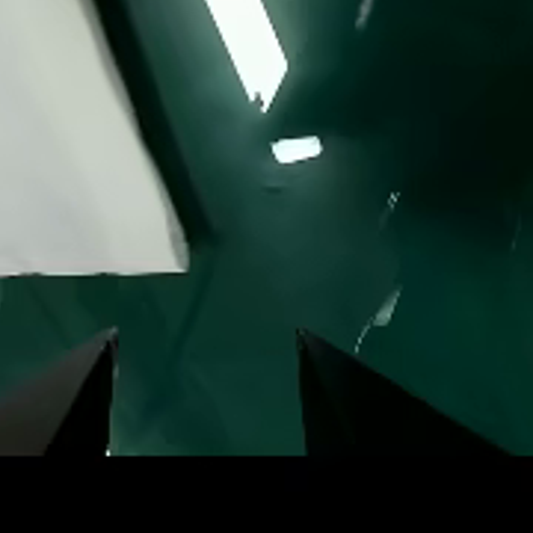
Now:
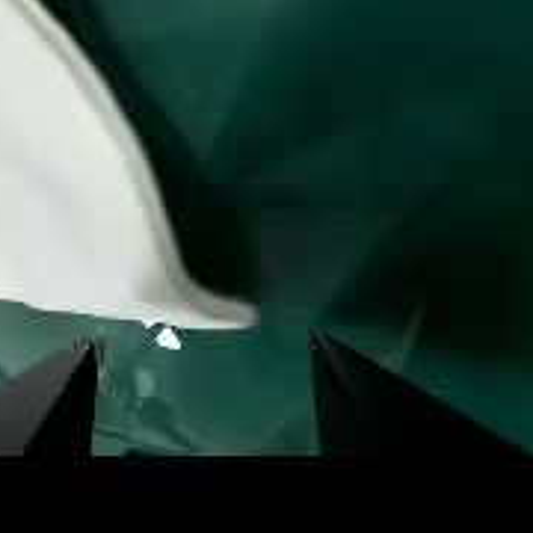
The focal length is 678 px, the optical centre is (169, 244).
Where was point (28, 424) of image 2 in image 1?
on the gripper
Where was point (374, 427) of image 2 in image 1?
on the gripper
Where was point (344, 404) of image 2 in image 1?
on the gripper
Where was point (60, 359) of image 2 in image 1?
on the gripper
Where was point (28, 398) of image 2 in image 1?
on the gripper
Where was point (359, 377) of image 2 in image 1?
on the gripper
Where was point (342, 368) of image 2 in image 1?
on the gripper
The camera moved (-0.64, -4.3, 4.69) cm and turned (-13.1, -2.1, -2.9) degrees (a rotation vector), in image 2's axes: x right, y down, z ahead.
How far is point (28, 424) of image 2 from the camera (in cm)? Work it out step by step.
In image 1: it moves with the camera, so can't triangulate
Depth ≈ 14.0 cm
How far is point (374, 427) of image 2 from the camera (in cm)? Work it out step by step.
In image 1: it moves with the camera, so can't triangulate
Depth ≈ 14.2 cm
